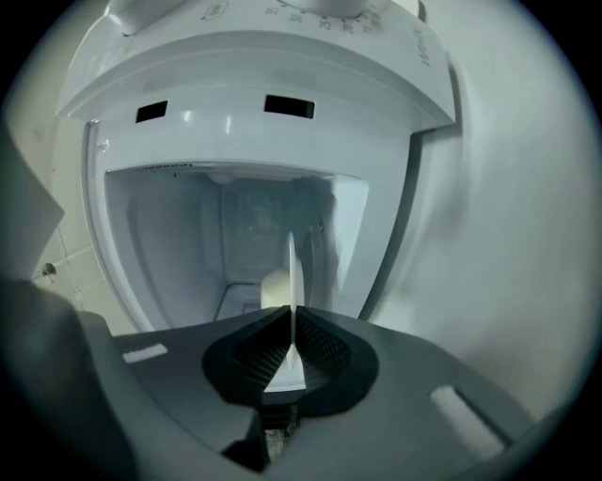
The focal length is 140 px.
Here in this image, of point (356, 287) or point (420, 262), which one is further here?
point (356, 287)

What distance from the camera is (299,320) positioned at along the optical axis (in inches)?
3.72

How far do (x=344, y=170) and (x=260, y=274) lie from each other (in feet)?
1.226

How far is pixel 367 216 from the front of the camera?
0.088m

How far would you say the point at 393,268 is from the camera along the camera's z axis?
108 millimetres

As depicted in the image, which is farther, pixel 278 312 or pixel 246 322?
pixel 278 312

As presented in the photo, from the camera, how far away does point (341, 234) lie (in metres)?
0.112

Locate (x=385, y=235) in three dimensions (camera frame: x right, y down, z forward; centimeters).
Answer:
(6.2, -0.2, 9.5)

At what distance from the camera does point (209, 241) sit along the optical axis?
0.298 metres

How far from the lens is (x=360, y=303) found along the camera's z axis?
11.7cm

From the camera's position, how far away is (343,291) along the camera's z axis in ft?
0.359

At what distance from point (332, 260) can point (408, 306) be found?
0.073 m

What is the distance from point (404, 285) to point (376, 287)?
0.033 meters

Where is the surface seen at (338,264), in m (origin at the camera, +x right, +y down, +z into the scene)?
(0.032, 0.022, 0.115)

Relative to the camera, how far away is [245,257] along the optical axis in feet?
1.195

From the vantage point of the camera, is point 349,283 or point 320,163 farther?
point 349,283

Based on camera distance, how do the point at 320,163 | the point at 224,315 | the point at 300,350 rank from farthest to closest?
the point at 224,315 > the point at 300,350 > the point at 320,163

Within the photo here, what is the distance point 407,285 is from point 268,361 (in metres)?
0.114

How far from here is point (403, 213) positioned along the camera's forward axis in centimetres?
10.1

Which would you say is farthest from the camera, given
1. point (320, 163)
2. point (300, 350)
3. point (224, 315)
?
point (224, 315)

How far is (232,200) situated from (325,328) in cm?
31.9

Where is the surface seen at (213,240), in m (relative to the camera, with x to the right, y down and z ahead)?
(-0.207, 0.006, 0.307)

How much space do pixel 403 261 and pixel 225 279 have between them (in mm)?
407
